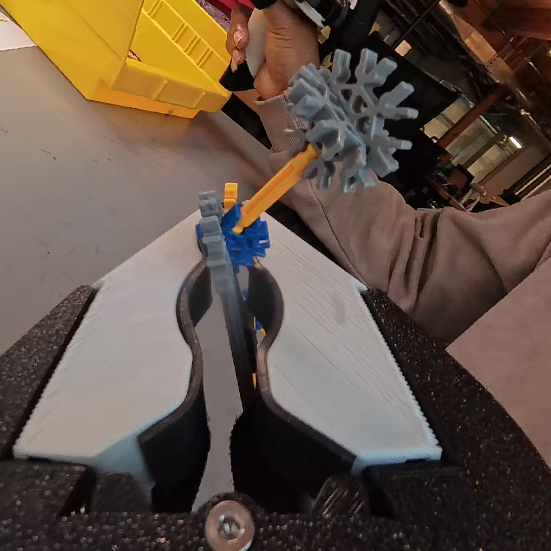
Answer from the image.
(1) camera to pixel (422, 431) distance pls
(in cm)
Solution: Its depth is about 7.2 cm.
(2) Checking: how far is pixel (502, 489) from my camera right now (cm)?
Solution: Maybe 6.5 cm.
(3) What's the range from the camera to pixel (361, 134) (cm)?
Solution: 7.5 cm, roughly.
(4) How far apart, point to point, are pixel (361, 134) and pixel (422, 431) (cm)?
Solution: 4.9 cm or so.
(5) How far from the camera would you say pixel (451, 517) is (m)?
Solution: Roughly 0.061 m.
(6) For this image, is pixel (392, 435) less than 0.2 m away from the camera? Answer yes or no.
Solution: yes
